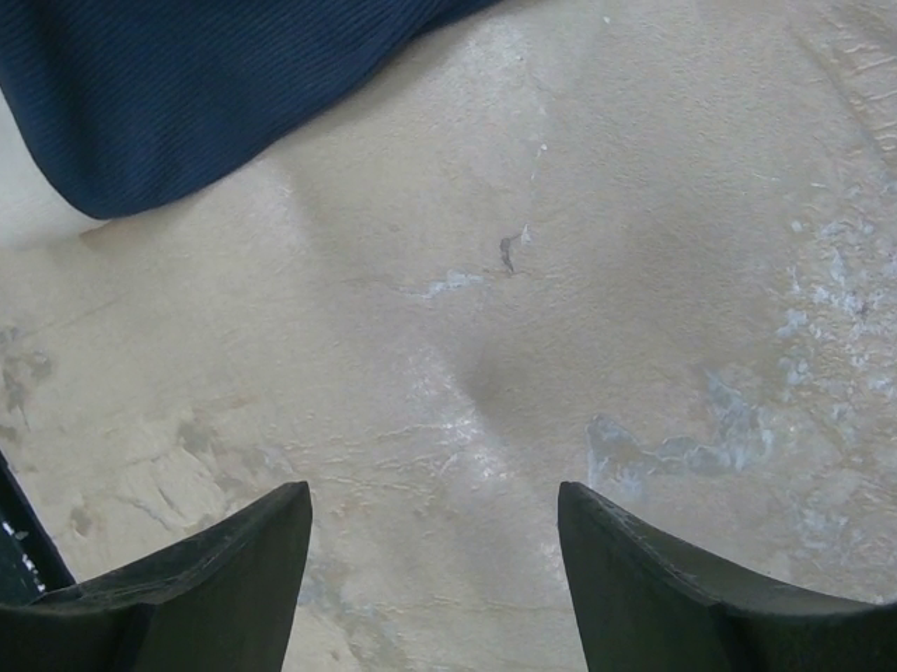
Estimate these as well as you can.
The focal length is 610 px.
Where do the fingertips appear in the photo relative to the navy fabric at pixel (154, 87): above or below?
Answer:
The fingertips appear below the navy fabric at pixel (154, 87) in the photo.
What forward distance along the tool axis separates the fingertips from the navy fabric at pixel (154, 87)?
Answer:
14.1 centimeters along the approach axis.
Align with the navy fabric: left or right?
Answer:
The navy fabric? left.
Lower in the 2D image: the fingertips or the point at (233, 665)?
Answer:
The point at (233, 665) is lower in the 2D image.
